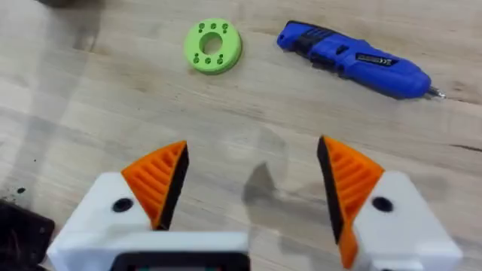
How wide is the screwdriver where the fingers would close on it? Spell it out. five centimetres
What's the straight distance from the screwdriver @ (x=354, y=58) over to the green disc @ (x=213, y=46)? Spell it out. twenty-two centimetres
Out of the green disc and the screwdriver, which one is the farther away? the green disc
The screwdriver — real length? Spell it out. twenty-three centimetres
